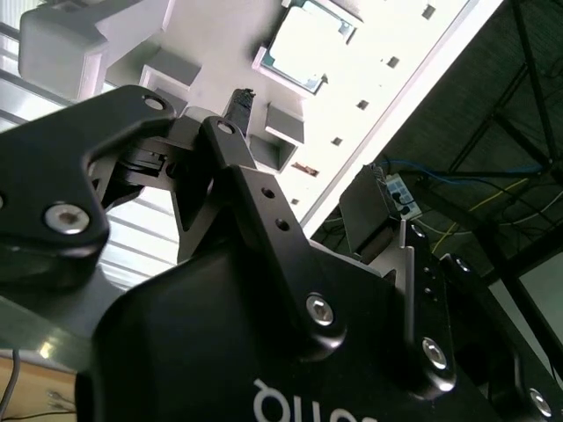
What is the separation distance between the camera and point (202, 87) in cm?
28.4

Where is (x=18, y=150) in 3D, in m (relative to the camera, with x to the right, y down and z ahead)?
(-0.051, -0.012, 0.067)

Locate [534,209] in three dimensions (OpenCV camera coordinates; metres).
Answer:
(1.008, 0.000, 1.364)

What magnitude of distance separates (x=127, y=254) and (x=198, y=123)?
1.161 ft

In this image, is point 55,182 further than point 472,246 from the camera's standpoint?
No

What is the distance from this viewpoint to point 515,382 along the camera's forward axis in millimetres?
88

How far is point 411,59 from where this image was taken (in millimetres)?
271

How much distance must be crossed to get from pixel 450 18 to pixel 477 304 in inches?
9.08

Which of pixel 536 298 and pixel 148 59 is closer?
pixel 148 59

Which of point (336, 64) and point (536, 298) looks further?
point (536, 298)

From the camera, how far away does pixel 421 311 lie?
0.085 meters

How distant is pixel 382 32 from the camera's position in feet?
0.843

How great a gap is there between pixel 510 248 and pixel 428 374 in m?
1.739

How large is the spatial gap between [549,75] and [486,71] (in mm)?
194

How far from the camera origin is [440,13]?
0.819ft

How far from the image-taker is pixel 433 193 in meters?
1.318

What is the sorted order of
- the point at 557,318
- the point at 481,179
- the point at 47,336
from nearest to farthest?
the point at 47,336 → the point at 557,318 → the point at 481,179

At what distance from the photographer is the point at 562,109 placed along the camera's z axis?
1.120 metres

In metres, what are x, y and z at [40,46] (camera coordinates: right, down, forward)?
(-0.093, -0.064, 0.134)

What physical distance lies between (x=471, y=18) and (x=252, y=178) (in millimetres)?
251

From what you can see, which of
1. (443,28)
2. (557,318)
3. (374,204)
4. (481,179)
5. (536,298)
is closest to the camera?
(374,204)

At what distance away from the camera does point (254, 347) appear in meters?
0.065

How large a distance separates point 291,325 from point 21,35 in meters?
0.150
